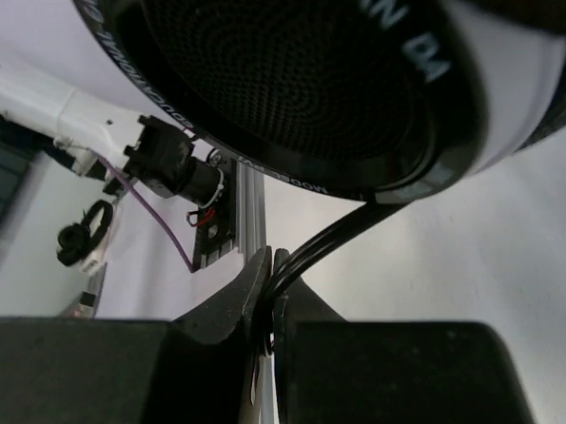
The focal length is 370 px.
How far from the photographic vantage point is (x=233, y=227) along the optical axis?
504 mm

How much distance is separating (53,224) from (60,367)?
2639mm

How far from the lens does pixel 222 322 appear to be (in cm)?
7.7

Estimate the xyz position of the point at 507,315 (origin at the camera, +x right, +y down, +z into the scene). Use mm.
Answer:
(134, 62, 217)

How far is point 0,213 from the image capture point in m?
2.31

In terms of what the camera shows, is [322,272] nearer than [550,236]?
No

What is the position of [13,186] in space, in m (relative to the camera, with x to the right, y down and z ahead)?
(-1.737, -0.162, 2.409)

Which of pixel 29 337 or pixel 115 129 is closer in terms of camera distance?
pixel 29 337

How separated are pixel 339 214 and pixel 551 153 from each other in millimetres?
179

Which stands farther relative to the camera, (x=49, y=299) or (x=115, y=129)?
(x=49, y=299)

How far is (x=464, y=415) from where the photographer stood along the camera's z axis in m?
0.03

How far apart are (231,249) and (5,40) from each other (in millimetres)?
584

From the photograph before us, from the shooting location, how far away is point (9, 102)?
1.374 feet

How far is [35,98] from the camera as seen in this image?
425 millimetres

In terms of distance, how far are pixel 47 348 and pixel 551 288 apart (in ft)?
0.81

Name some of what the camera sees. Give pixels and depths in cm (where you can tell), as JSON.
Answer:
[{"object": "aluminium rail", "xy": [247, 209], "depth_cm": 50.2}, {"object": "black cable", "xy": [351, 230]}, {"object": "round earcup", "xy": [299, 67]}]

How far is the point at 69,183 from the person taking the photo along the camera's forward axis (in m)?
2.40

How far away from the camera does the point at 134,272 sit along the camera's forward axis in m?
0.73
